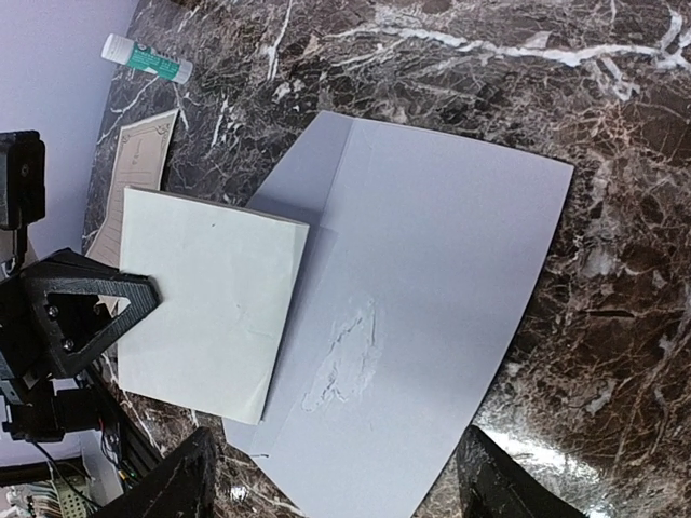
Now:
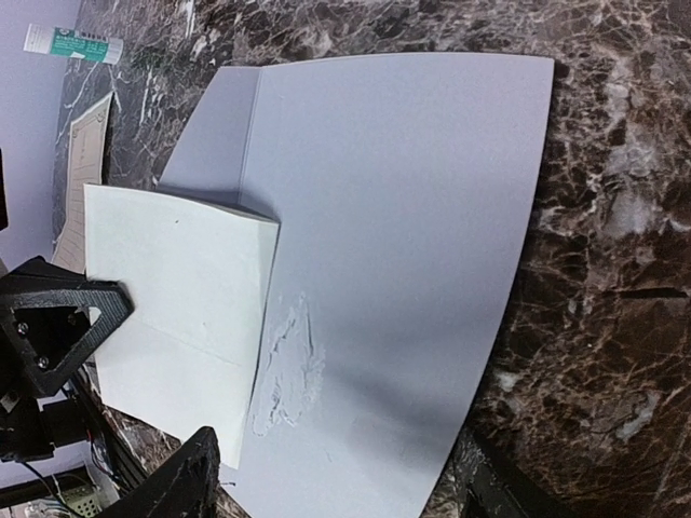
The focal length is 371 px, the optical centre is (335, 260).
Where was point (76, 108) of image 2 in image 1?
[127, 114]
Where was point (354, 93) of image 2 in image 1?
[422, 161]
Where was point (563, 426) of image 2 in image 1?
[550, 402]
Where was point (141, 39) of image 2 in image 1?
[215, 68]
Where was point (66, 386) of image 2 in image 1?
[80, 376]
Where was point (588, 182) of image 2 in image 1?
[574, 241]
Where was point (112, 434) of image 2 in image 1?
[129, 424]
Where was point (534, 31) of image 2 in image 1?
[552, 136]
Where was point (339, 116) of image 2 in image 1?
[409, 175]
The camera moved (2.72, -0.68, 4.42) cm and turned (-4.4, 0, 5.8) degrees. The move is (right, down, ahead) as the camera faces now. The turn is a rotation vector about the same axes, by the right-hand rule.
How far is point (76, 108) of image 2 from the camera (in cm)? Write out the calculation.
In image 1: (127, 114)
Lens distortion: too large to triangulate
Depth by eye: about 36.4 cm
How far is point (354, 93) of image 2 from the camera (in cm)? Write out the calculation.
In image 1: (422, 161)
Lens distortion: too large to triangulate
Depth by eye: about 10.9 cm
